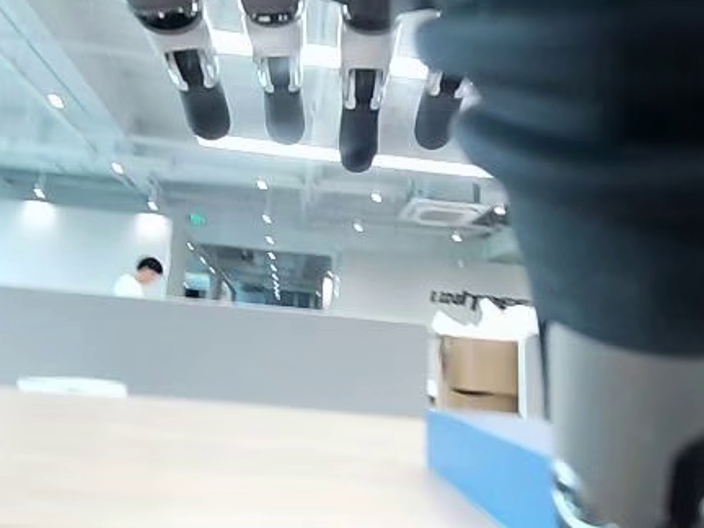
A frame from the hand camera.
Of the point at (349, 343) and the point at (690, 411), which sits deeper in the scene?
point at (349, 343)
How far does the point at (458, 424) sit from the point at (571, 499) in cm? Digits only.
14.9
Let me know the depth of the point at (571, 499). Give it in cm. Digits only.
7.9
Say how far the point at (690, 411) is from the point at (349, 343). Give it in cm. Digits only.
84.2
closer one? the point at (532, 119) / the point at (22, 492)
point at (532, 119)
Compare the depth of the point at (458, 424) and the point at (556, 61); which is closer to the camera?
point at (556, 61)
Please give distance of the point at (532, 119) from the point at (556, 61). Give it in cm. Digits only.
0.7
